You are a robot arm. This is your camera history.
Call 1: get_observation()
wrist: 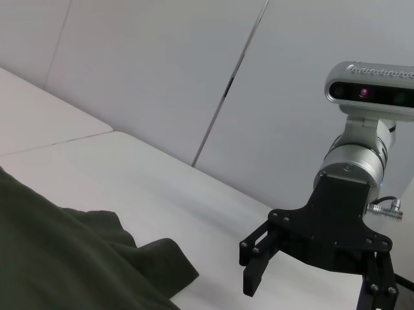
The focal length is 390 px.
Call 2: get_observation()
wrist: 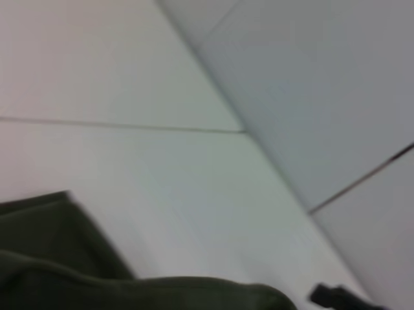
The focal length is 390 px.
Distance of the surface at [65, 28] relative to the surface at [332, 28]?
approximately 41.5 cm
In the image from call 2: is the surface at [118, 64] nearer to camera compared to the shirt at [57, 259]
no
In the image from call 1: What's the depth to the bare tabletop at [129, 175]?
approximately 65.4 cm
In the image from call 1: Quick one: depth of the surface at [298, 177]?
approximately 78.6 cm
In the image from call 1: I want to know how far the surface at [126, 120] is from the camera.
approximately 85.9 cm
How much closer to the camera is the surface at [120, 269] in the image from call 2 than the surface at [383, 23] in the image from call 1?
37.5 cm
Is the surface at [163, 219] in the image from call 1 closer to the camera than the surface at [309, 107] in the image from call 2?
yes
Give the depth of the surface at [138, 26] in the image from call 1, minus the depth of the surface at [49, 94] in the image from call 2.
41.3 cm
